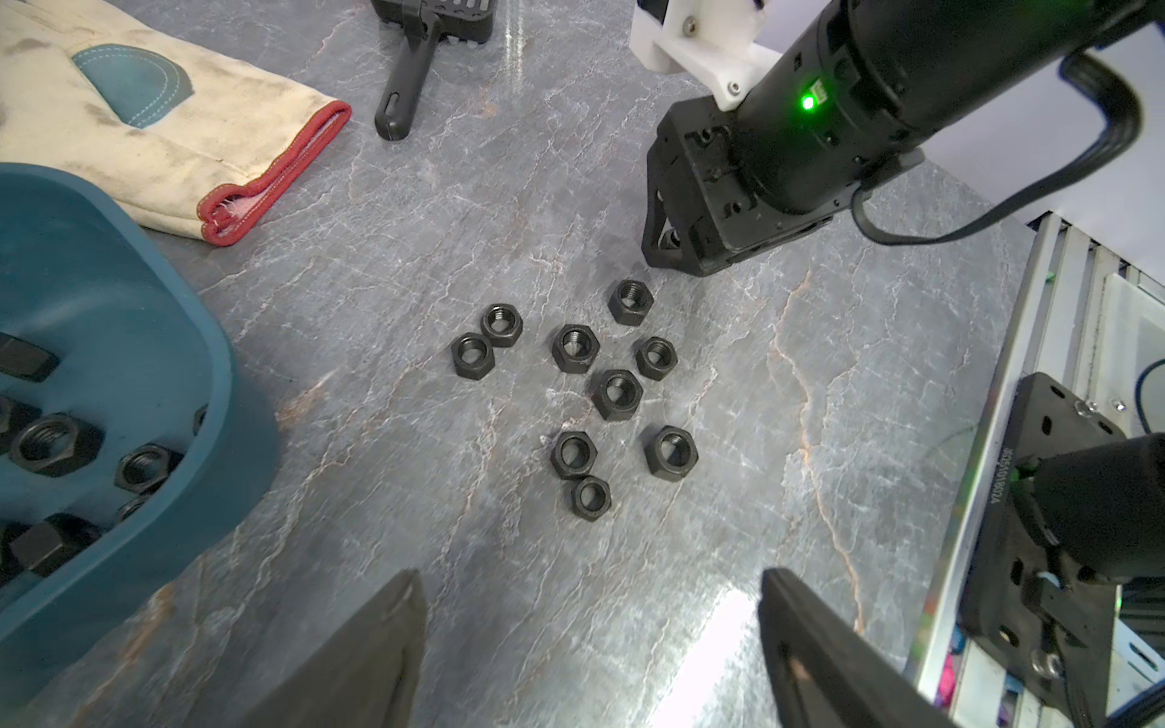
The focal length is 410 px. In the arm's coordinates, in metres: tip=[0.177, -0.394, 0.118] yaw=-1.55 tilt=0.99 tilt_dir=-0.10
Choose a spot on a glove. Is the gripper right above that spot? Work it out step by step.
Glove: pixel (125, 144)
Where the gripper would land: (545, 596)
Error right in the picture: about -0.244 m
Error up in the picture: about 0.204 m
Picture right, in the arm's axes = (cos(yaw), sin(yaw)) = (cos(-1.55), sin(-1.55)) = (0.021, -1.000)
Picture up, in the arm's axes = (-sin(yaw), cos(yaw)) = (1.000, 0.021)
Move = error right * picture right + error up * picture up = -0.244 * (0.021, -1.000) + 0.204 * (1.000, 0.021) = (0.199, 0.248) m
New position = tip + move = (0.177, -0.394) + (0.199, 0.248) = (0.376, -0.146) m
Length of the move = sqrt(0.199^2 + 0.248^2) = 0.318 m
Lined up (within 0.02 m)? 0.318 >= 0.02, so no
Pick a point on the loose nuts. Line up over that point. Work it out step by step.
Loose nuts: pixel (617, 394)
Where the gripper would land: (545, 596)
Error right in the picture: about 0.035 m
Error up in the picture: about 0.093 m
Picture right, in the arm's axes = (cos(yaw), sin(yaw)) = (cos(-1.55), sin(-1.55)) = (0.021, -1.000)
Picture up, in the arm's axes = (-sin(yaw), cos(yaw)) = (1.000, 0.021)
Move = error right * picture right + error up * picture up = 0.035 * (0.021, -1.000) + 0.093 * (1.000, 0.021) = (0.094, -0.033) m
New position = tip + move = (0.177, -0.394) + (0.094, -0.033) = (0.271, -0.427) m
Length of the move = sqrt(0.094^2 + (-0.033)^2) = 0.100 m
Lined up already (within 0.02 m)? 0.100 >= 0.02, so no
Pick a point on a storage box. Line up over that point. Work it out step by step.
Storage box: pixel (218, 403)
Where the gripper would land: (545, 596)
Error right in the picture: about -0.115 m
Error up in the picture: about 0.050 m
Picture right, in the arm's axes = (cos(yaw), sin(yaw)) = (cos(-1.55), sin(-1.55)) = (0.021, -1.000)
Picture up, in the arm's axes = (-sin(yaw), cos(yaw)) = (1.000, 0.021)
Move = error right * picture right + error up * picture up = -0.115 * (0.021, -1.000) + 0.050 * (1.000, 0.021) = (0.048, 0.116) m
New position = tip + move = (0.177, -0.394) + (0.048, 0.116) = (0.225, -0.278) m
Length of the move = sqrt(0.048^2 + 0.116^2) = 0.126 m
Lined up already (within 0.02 m)? 0.126 >= 0.02, so no
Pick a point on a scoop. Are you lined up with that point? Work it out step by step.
Scoop: pixel (410, 82)
Where the gripper would land: (545, 596)
Error right in the picture: about -0.114 m
Error up in the picture: about 0.302 m
Picture right, in the arm's axes = (cos(yaw), sin(yaw)) = (cos(-1.55), sin(-1.55)) = (0.021, -1.000)
Picture up, in the arm's axes = (-sin(yaw), cos(yaw)) = (1.000, 0.021)
Move = error right * picture right + error up * picture up = -0.114 * (0.021, -1.000) + 0.302 * (1.000, 0.021) = (0.300, 0.120) m
New position = tip + move = (0.177, -0.394) + (0.300, 0.120) = (0.477, -0.274) m
Length of the move = sqrt(0.300^2 + 0.120^2) = 0.323 m
Lined up (within 0.02 m)? 0.323 >= 0.02, so no
